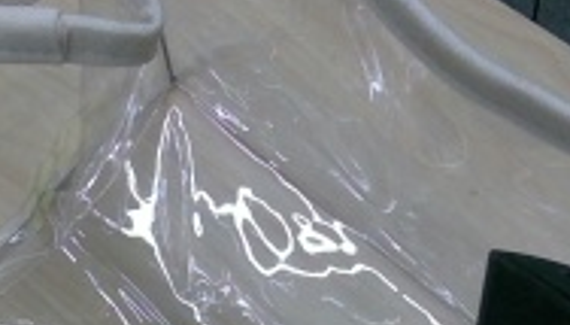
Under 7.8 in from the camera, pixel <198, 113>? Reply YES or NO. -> NO
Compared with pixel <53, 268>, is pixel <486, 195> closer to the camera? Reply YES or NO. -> NO
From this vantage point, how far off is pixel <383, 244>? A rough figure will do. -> about 13 in
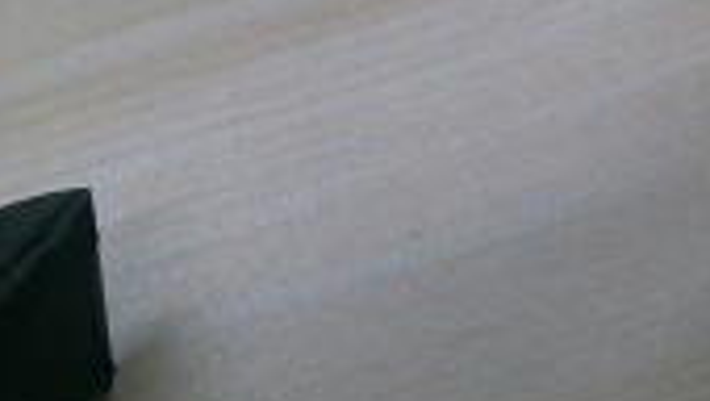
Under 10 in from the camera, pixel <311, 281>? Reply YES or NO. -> YES
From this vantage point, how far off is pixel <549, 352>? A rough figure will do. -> about 4 in
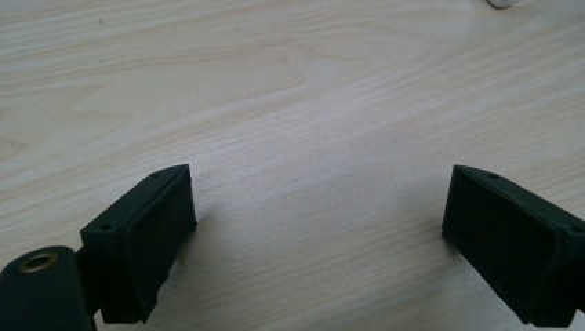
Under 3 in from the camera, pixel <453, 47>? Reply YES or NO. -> NO
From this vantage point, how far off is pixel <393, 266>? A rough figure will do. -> about 4 in
